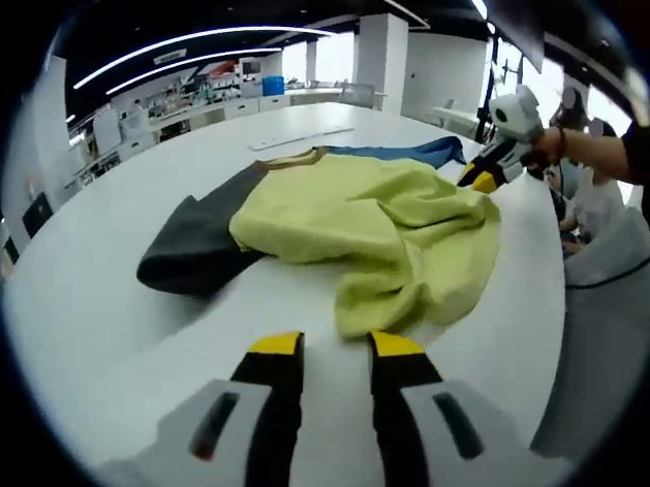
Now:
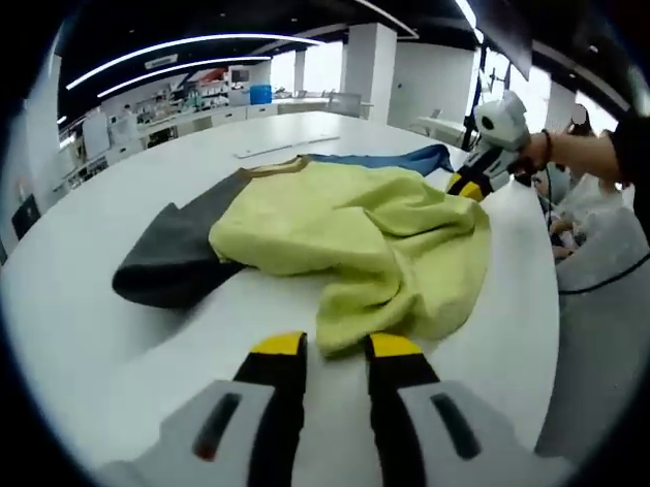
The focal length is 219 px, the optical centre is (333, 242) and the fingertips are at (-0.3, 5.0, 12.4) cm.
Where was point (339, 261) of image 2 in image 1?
[352, 250]
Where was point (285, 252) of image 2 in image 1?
[302, 241]
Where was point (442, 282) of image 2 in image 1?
[451, 272]
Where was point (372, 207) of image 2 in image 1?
[385, 199]
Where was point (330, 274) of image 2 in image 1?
[345, 262]
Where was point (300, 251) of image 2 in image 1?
[315, 240]
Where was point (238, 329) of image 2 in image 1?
[257, 315]
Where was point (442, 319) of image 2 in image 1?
[450, 306]
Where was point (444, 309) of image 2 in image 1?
[452, 297]
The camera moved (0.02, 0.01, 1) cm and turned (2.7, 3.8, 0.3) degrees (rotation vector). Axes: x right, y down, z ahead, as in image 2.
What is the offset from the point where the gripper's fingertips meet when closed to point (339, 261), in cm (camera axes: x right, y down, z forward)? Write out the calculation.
In image 1: (352, 250)
Lens distortion: small
Without the rotation = (352, 250) rotated by (-2.7, -3.8, -0.3) degrees = (338, 260)
Shift in x = 338 - 339 = -1 px, too small to triangulate
Depth ≈ 15.2 cm
Right of the camera = (x - centre x) * depth / focal length = (339 - 333) * 15.2 / 219 = 0.4 cm
Down from the camera = (y - centre y) * depth / focal length = (261 - 242) * 15.2 / 219 = 1.3 cm
Offset = (right, down, depth) - fingertips = (0.4, 1.3, 15.2) - (-0.3, 5.0, 12.4) = (0.7, -3.7, 2.8) cm
If I closed now, would that point be between the fingertips? no
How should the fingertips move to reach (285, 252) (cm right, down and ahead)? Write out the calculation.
In image 1: (302, 241)
Lens distortion: small
Without the rotation = (302, 241) rotated by (-2.7, -3.8, -0.3) degrees = (287, 252)
Shift in x = 287 - 285 = 2 px, too small to triangulate
Depth ≈ 15.9 cm
Right of the camera = (x - centre x) * depth / focal length = (285 - 333) * 15.9 / 219 = -3.5 cm
Down from the camera = (y - centre y) * depth / focal length = (252 - 242) * 15.9 / 219 = 0.7 cm
Offset = (right, down, depth) - fingertips = (-3.5, 0.7, 15.9) - (-0.3, 5.0, 12.4) = (-3.2, -4.3, 3.5) cm
If I closed now, would that point be between the fingertips? no
